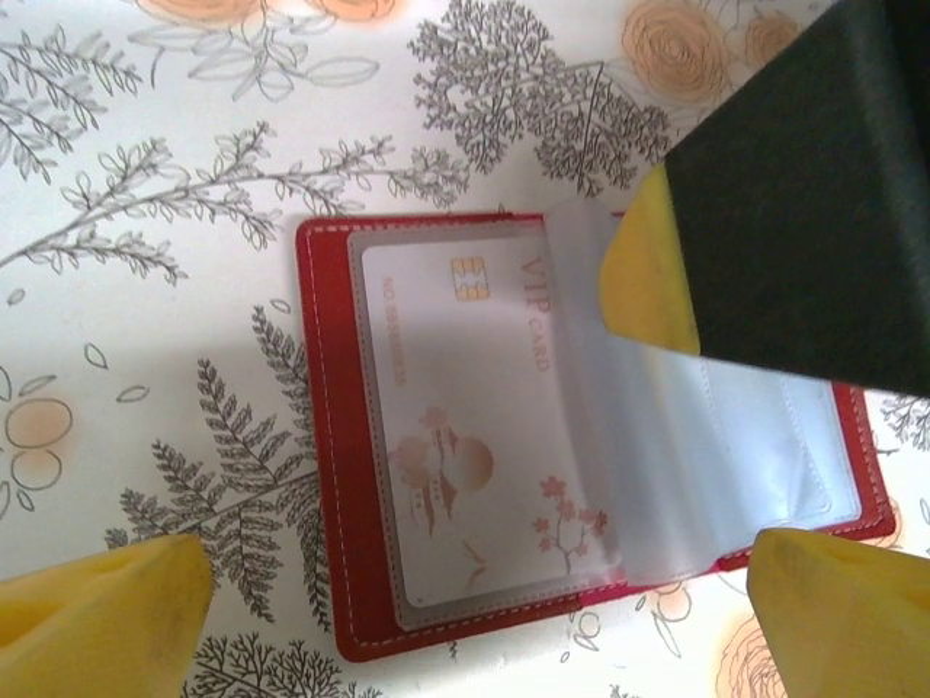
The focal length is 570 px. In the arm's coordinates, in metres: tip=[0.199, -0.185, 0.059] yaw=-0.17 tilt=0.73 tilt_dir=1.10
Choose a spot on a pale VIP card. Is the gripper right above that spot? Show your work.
Pale VIP card: pixel (499, 512)
Spot straight below the gripper: (437, 537)
Error right in the picture ≈ 0.015 m
Error up in the picture ≈ 0.005 m
Picture right, in the arm's axes = (cos(yaw), sin(yaw)) = (cos(-0.17), sin(-0.17)) = (0.986, -0.169)
Picture up, in the arm's axes = (-sin(yaw), cos(yaw)) = (0.169, 0.986)
Move = error right × picture right + error up × picture up = 0.015 × (0.986, -0.169) + 0.005 × (0.169, 0.986) = (0.016, 0.002) m
New position = tip + move = (0.199, -0.185) + (0.016, 0.002) = (0.215, -0.183) m
Distance to move = √(0.016² + 0.002²) = 0.016 m
Lined up (within 0.02 m)? 0.016 < 0.02, so yes
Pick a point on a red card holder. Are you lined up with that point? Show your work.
Red card holder: pixel (369, 633)
Spot straight below the gripper: (437, 537)
Error right in the picture ≈ -0.014 m
Error up in the picture ≈ -0.021 m
Picture right, in the arm's axes = (cos(yaw), sin(yaw)) = (cos(-0.17), sin(-0.17)) = (0.986, -0.169)
Picture up, in the arm's axes = (-sin(yaw), cos(yaw)) = (0.169, 0.986)
Move = error right × picture right + error up × picture up = -0.014 × (0.986, -0.169) + (-0.021) × (0.169, 0.986) = (-0.017, -0.018) m
New position = tip + move = (0.199, -0.185) + (-0.017, -0.018) = (0.182, -0.203) m
Distance to move = √((-0.017)² + (-0.018)²) = 0.025 m
Lined up (within 0.02 m)? 0.025 ≥ 0.02, so no
